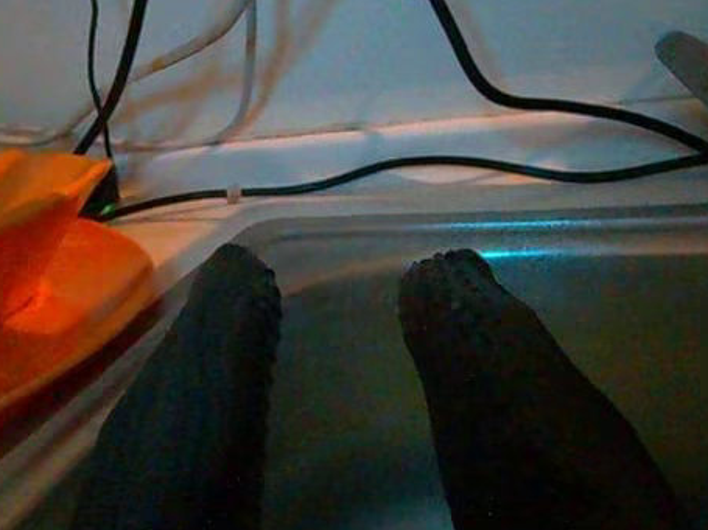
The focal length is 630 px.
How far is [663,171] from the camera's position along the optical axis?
33.1cm

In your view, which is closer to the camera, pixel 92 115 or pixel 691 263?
pixel 691 263

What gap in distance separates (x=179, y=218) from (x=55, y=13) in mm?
182

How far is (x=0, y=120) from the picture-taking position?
1.550ft

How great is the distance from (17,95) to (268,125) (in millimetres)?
213

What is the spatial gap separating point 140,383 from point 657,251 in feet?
0.840

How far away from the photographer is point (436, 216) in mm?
331

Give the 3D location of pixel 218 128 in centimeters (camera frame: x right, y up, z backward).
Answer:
(-9.7, 9.7, -42.8)

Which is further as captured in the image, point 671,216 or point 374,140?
point 374,140

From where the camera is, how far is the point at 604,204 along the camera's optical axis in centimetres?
32.0

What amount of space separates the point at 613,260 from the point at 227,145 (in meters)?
0.263

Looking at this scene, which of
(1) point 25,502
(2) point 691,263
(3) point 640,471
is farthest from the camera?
(2) point 691,263

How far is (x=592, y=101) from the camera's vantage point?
343 millimetres

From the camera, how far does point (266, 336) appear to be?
0.282ft

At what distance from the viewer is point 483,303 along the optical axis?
3.35 inches

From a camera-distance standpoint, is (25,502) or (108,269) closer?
(25,502)

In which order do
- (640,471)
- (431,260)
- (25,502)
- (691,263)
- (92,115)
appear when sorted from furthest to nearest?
(92,115), (691,263), (25,502), (431,260), (640,471)

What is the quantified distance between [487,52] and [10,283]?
27.4 cm

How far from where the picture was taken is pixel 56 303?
28.4 cm

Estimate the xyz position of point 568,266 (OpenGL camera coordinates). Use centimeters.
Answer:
(9.5, 0.0, -28.7)

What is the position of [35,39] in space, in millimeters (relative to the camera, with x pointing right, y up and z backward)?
(-239, 169, -433)

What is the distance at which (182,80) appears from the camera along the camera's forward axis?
1.368 feet

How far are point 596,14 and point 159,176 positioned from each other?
30.3 cm
